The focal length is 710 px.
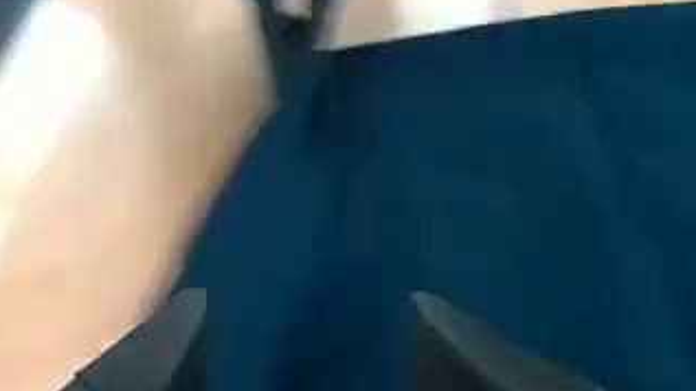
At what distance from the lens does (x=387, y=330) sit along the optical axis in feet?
0.652

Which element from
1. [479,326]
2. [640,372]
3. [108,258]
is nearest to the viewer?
[479,326]

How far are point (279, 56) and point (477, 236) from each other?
10.6 centimetres

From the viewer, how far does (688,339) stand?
0.191 metres

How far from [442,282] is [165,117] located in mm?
132

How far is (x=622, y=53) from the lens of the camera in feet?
0.900

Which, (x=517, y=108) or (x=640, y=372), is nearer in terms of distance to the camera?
(x=640, y=372)

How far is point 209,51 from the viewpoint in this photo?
0.306 metres

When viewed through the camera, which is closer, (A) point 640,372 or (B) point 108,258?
(A) point 640,372

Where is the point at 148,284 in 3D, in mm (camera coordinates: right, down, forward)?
(-63, 28, 217)

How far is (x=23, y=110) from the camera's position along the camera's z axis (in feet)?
0.946

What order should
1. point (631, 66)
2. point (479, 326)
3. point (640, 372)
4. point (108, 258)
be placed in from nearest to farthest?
point (479, 326)
point (640, 372)
point (108, 258)
point (631, 66)

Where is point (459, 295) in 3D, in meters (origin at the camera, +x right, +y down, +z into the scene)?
(0.030, 0.028, 0.205)

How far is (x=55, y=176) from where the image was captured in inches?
10.08

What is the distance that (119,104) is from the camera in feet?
0.936

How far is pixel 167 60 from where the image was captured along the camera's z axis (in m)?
0.304

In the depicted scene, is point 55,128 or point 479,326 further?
point 55,128

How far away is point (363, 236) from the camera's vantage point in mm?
224

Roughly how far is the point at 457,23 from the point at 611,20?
57mm

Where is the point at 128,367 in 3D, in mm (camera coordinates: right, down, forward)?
(-24, 19, 74)

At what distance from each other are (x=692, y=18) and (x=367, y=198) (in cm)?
14.9

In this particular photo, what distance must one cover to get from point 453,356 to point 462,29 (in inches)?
9.01

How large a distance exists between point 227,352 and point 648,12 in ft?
0.692
